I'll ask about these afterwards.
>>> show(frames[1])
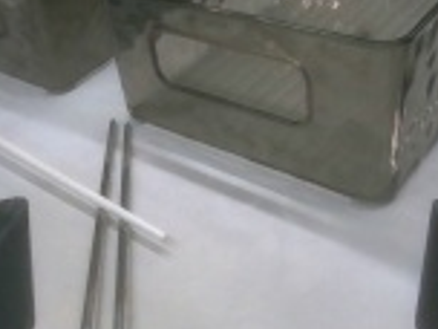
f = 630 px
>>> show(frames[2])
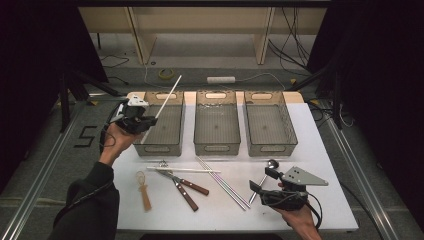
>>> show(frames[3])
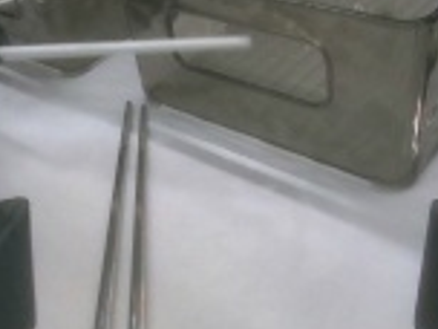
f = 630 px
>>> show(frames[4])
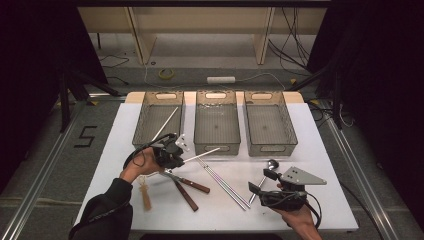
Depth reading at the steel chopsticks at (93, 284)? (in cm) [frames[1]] Along the camera's viewing axis, the steel chopsticks at (93, 284) is 24.7 cm out.
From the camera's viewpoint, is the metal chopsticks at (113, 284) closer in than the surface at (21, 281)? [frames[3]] no
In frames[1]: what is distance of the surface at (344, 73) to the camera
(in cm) The distance between the lens and the surface at (344, 73) is 23.5 cm.
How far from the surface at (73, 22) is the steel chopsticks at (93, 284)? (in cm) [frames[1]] The steel chopsticks at (93, 284) and the surface at (73, 22) are 17.3 cm apart.
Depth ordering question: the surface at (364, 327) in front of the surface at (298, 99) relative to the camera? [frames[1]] yes
